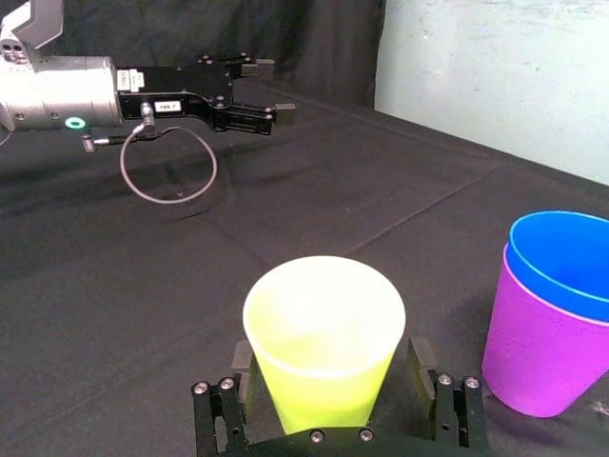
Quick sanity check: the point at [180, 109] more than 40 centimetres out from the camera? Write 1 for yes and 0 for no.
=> 0
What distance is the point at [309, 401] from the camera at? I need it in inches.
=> Somewhere near 5.3 inches.
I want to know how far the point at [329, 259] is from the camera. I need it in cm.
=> I'd estimate 17.2 centimetres.
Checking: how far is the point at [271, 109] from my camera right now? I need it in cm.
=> Looks like 33.4 centimetres.
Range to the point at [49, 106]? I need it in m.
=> I'd say 0.289 metres.
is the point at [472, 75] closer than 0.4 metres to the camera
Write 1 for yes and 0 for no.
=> 0
